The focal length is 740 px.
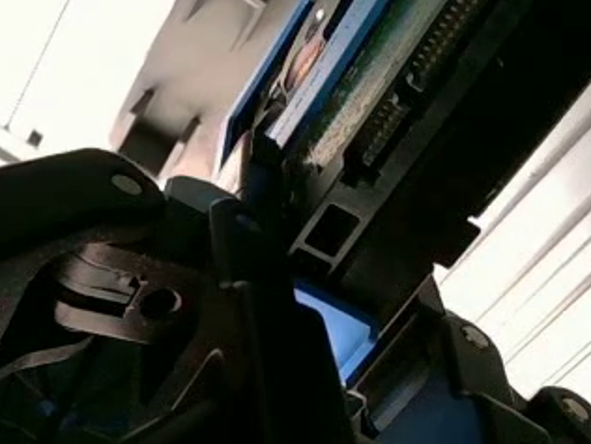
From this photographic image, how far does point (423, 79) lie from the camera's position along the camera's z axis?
0.119 metres

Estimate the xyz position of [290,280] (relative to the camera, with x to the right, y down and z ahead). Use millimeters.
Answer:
(-1, 8, 107)

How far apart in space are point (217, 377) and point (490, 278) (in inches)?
17.41

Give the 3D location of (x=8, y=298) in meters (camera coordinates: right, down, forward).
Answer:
(-0.036, 0.010, 0.092)

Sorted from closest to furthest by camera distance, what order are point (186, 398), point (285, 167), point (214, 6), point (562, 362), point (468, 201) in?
point (186, 398) < point (468, 201) < point (285, 167) < point (214, 6) < point (562, 362)

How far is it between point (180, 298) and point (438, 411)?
0.043m

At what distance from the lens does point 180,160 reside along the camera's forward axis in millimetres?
465

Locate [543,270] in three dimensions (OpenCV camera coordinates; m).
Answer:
(0.167, 0.033, 0.505)

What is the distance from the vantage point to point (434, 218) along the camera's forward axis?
0.414ft

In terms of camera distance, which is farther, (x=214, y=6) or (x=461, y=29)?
(x=214, y=6)

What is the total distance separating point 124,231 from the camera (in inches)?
4.11

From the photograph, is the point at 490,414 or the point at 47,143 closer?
the point at 490,414

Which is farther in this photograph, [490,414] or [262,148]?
[262,148]

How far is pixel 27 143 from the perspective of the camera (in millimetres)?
493

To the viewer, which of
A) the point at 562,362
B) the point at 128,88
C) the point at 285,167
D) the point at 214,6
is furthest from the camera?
the point at 562,362

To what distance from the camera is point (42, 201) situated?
0.097 meters

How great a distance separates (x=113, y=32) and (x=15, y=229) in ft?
1.280

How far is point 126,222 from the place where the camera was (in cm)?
10.4

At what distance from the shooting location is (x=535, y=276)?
0.507m

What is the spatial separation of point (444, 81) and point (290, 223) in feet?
0.117

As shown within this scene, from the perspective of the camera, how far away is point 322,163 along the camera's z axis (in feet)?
0.437

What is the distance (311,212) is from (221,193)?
17mm
